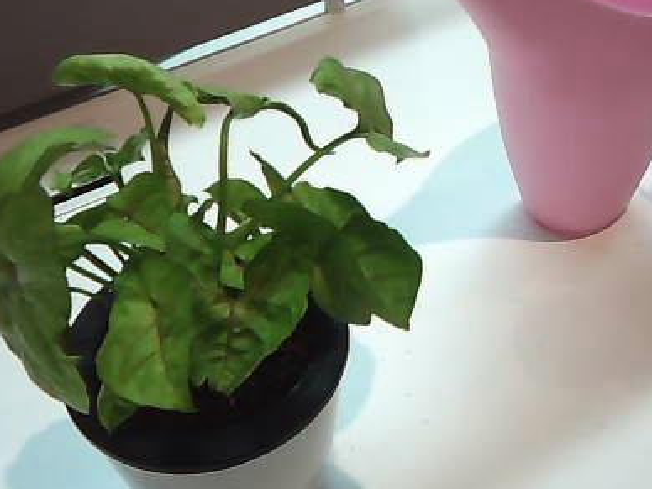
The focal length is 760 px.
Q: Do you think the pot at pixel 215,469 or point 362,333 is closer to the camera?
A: the pot at pixel 215,469
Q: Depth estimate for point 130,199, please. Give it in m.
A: 0.295 metres
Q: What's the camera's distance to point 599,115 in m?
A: 0.451 metres
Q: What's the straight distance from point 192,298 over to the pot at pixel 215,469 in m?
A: 0.083 metres
